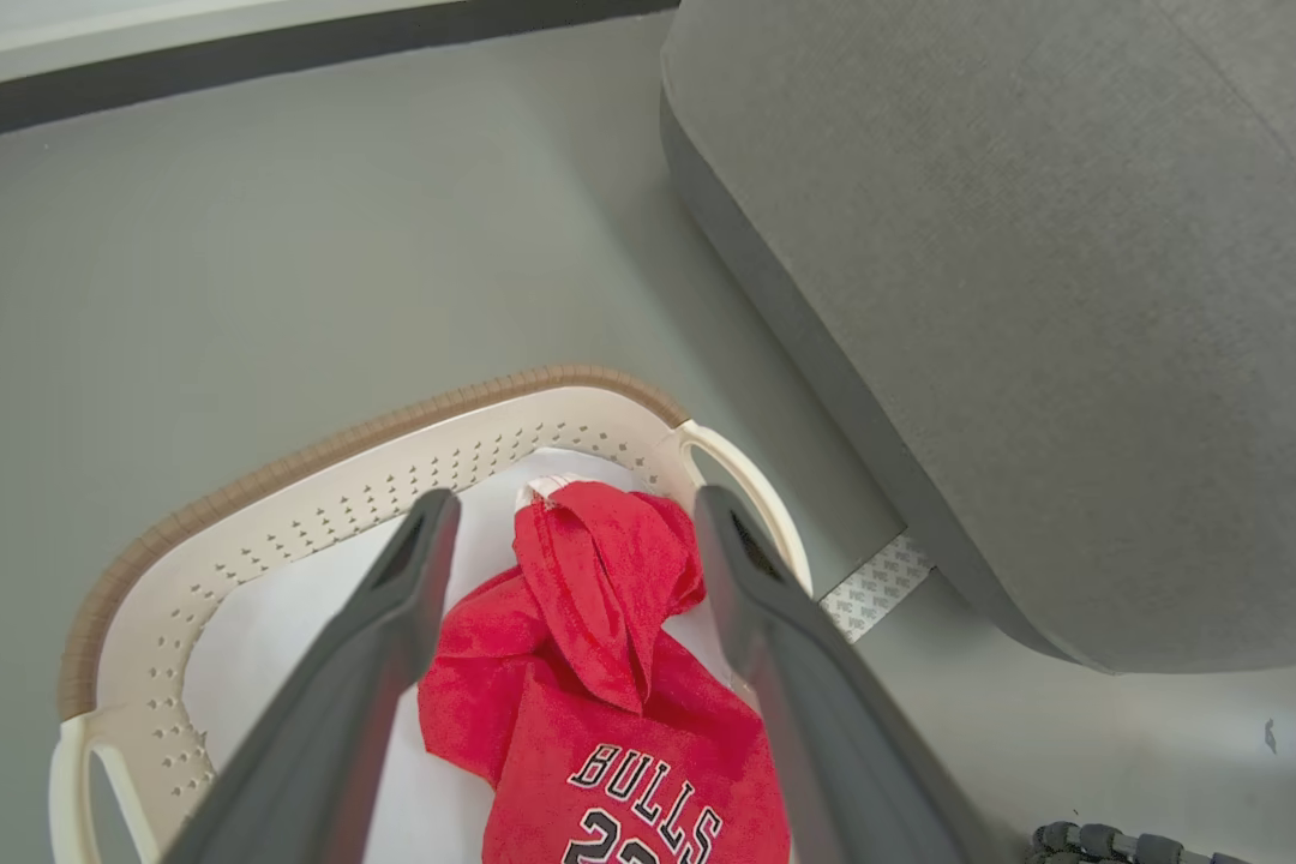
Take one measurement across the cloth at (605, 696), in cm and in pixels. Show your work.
True size ≈ 13.4 cm
Opposite edges: (441, 756), (700, 663)
Apparent size = √((700 - 441)² + (756 - 663)²) = 275 px
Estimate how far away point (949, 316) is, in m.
0.336
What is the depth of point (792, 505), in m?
0.485
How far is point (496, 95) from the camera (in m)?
0.565
